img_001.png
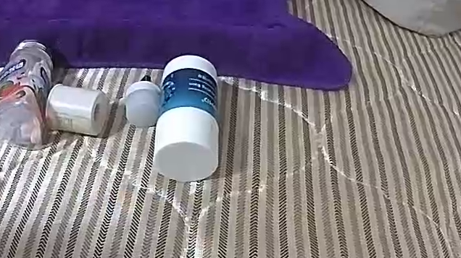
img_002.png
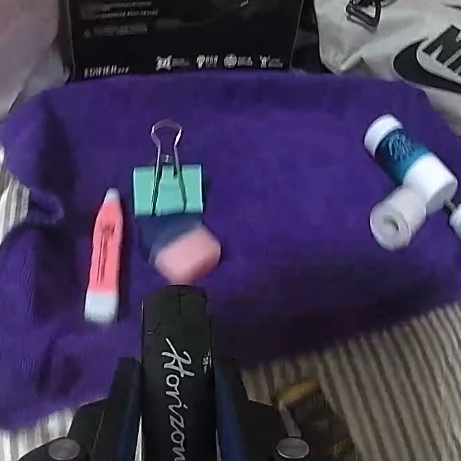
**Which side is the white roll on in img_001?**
left

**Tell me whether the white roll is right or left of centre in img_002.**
right

